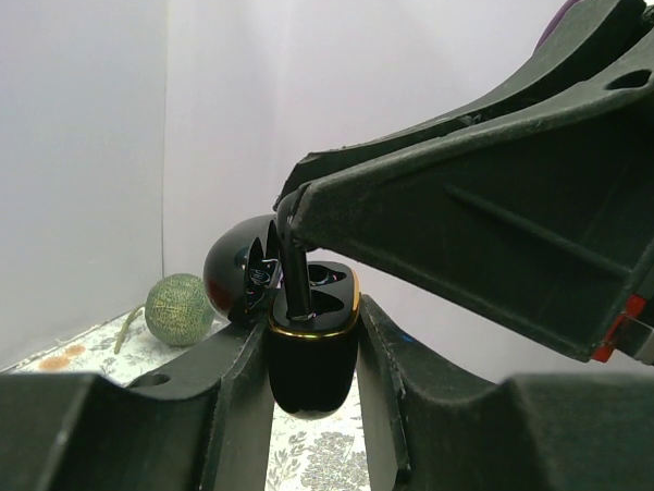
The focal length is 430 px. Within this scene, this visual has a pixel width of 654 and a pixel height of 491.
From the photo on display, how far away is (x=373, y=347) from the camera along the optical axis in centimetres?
9.7

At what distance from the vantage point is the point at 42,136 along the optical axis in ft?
2.007

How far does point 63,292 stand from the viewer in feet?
2.310

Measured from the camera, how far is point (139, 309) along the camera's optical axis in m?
0.822

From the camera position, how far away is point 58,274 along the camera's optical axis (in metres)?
0.688

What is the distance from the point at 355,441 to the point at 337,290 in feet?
0.222

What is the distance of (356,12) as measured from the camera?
24.44 inches

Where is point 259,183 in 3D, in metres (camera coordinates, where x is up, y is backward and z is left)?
(0.111, -0.764, 0.121)

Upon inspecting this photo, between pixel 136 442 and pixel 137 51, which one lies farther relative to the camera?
pixel 137 51

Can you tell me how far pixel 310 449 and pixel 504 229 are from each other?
534mm

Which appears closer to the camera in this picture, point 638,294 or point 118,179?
point 638,294

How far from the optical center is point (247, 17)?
0.688m

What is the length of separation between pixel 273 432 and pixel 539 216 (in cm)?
7.9

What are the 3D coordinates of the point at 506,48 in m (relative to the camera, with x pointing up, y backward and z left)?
(0.258, -0.559, -0.235)

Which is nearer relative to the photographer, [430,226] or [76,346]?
[430,226]

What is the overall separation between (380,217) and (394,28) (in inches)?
23.51

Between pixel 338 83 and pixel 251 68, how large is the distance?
158 millimetres

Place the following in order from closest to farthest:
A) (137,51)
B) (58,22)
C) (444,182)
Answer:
(444,182) < (58,22) < (137,51)

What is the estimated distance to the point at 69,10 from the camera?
23.45 inches

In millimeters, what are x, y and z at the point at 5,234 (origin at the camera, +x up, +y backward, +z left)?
(16, -597, 459)

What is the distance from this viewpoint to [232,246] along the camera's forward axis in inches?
4.12

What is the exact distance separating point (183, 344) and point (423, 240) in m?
0.687

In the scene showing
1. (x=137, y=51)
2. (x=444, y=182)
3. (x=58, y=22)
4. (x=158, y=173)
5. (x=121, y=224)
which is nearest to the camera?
(x=444, y=182)
